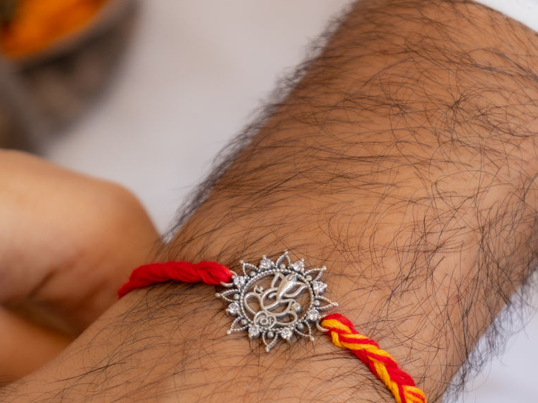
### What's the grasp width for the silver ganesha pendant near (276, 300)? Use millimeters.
24 mm

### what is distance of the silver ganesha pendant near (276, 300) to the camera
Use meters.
0.26 m

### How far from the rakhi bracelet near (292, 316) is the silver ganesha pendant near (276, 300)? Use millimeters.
5 mm

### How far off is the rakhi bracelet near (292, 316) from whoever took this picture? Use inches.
10 in

